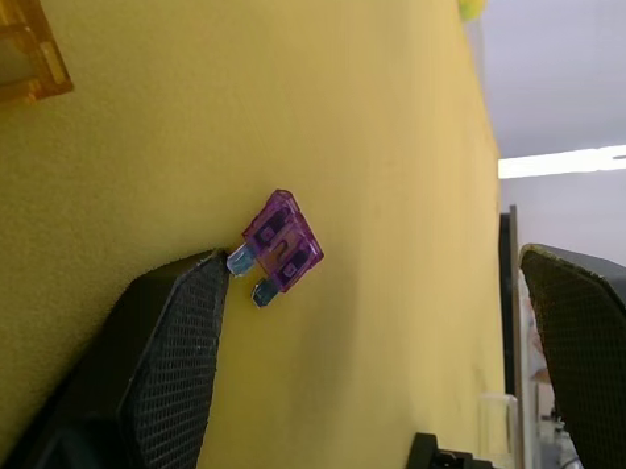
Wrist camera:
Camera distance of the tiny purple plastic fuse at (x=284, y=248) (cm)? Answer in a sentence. Looking through the camera, the tiny purple plastic fuse at (x=284, y=248) is about 11 centimeters away.
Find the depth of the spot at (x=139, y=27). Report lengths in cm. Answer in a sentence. From the viewpoint of this photo, the spot at (x=139, y=27) is 8 centimeters away.
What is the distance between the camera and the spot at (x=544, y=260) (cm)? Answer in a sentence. The depth of the spot at (x=544, y=260) is 9 centimeters.
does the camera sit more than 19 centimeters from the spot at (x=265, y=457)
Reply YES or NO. NO
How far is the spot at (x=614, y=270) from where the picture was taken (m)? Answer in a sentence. In camera coordinates, the spot at (x=614, y=270) has a depth of 0.07 meters.
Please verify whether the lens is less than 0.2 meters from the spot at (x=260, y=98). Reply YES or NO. YES
